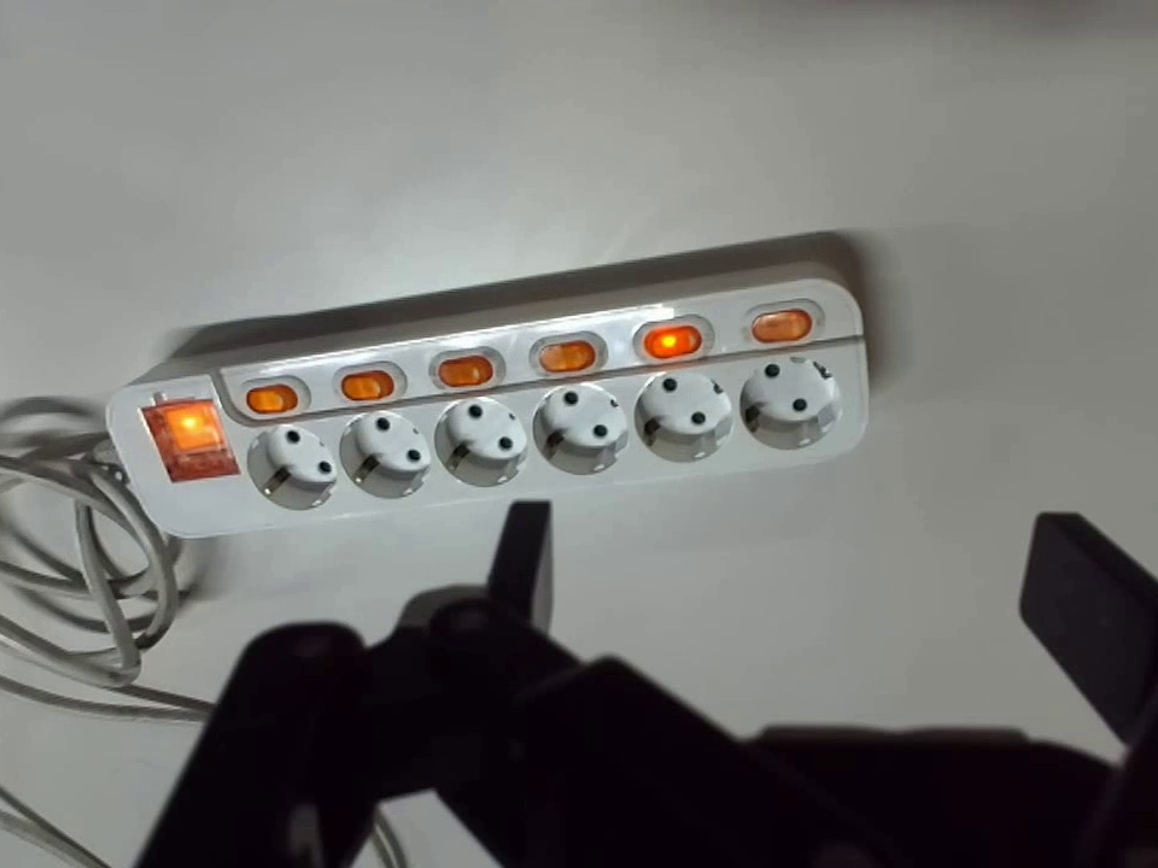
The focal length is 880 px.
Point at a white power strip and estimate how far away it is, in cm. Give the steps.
Position in the image: (526, 387)
Opposite edges: (118, 451), (865, 356)
Size in pixels = √((865 - 118)² + (451 - 356)²) = 753 px
True size ≈ 31.0 cm
Depth = focal length × true size / size in pixels = 880 × 31.0 / 753 = 36.2 cm
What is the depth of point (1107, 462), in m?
0.385
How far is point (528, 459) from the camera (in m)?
0.367
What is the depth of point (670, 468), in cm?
36.2
